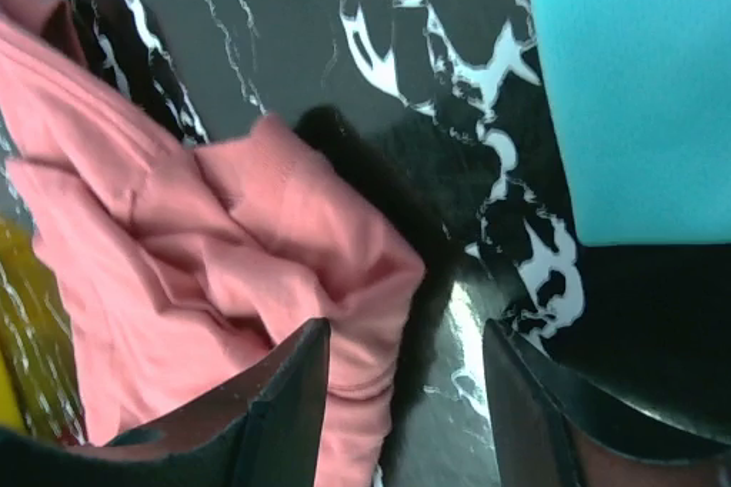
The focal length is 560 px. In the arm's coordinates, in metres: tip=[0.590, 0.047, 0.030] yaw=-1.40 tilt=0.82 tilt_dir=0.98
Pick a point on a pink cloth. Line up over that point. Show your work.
Pink cloth: pixel (192, 259)
Where the gripper would land: (441, 310)
Offset right in the picture ~ -0.093 m
Offset up in the picture ~ 0.002 m
Picture right, in the arm's axes = (cos(yaw), sin(yaw)) = (cos(-1.40), sin(-1.40)) = (0.170, -0.985)
Picture up, in the arm's axes = (-sin(yaw), cos(yaw)) = (0.985, 0.170)
Move = offset right * picture right + offset up * picture up = -0.093 * (0.170, -0.985) + 0.002 * (0.985, 0.170) = (-0.014, 0.092) m
Target = tip + move = (0.590, 0.047) + (-0.014, 0.092) = (0.576, 0.139) m
Distance to move = sqrt((-0.014)**2 + 0.092**2) = 0.093 m
Lined up before moving (within 0.02 m)? 0.093 >= 0.02, so no
